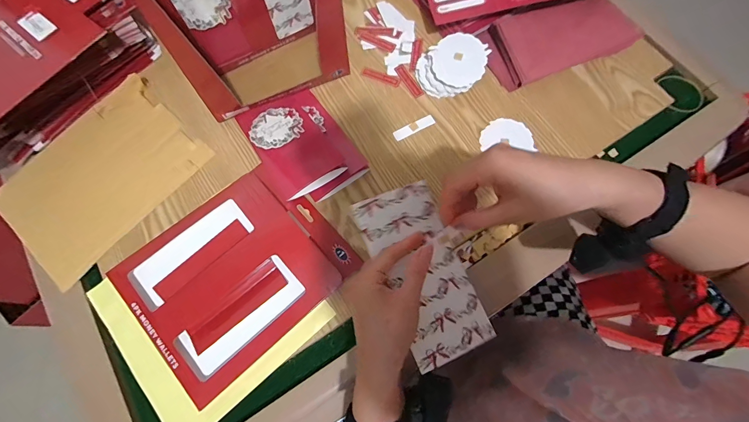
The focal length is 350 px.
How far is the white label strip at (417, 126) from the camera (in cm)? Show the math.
Edge pixels: (394, 137), (433, 118)
Real size ≈ 6.0 cm
Size in pixels = √((433 − 394)² + (137 − 118)²) = 43 px
Distance = focal length × real size ÷ size in pixels = 350 × 6.0 ÷ 43 = 48.8 cm
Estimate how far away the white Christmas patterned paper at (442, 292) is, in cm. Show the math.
Edge pixels: (384, 192), (457, 358)
Real size ≈ 17.7 cm
Size in pixels = √((457 − 384)² + (358 − 192)²) = 181 px
Distance = focal length × real size ÷ size in pixels = 350 × 17.7 ÷ 181 = 34.2 cm
